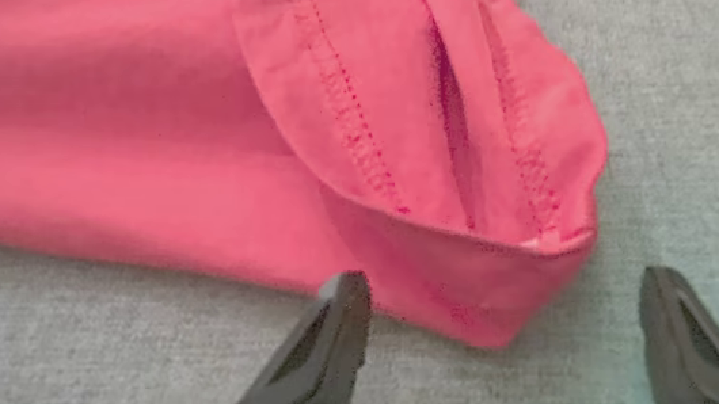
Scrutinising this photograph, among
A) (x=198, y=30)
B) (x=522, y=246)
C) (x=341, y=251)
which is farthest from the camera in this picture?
(x=198, y=30)

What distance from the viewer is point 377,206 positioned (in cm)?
11.0

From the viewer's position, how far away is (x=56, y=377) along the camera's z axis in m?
0.128

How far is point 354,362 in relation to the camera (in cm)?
9.5

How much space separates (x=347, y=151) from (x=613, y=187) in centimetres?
5.3

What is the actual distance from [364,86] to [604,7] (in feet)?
0.264

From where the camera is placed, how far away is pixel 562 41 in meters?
0.165

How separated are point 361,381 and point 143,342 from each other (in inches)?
1.65

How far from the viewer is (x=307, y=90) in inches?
5.25

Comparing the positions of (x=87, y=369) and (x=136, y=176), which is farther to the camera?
(x=136, y=176)

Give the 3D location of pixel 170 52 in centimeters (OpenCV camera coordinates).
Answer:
(-3.9, -3.1, 15.3)

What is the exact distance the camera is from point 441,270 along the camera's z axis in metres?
0.108

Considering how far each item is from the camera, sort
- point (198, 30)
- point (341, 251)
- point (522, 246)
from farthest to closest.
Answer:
point (198, 30), point (341, 251), point (522, 246)

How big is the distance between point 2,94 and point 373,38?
8.7cm

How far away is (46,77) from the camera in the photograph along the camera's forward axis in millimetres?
163

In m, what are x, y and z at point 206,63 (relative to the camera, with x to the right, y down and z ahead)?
(-0.031, -0.029, 0.151)

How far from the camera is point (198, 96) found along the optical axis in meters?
0.153

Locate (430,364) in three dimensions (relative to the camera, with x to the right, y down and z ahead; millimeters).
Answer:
(12, 28, 112)

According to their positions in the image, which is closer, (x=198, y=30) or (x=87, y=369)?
(x=87, y=369)

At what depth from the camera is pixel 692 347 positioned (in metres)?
0.079

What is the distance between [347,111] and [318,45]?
0.018 meters

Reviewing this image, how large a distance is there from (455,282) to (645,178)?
0.050 meters
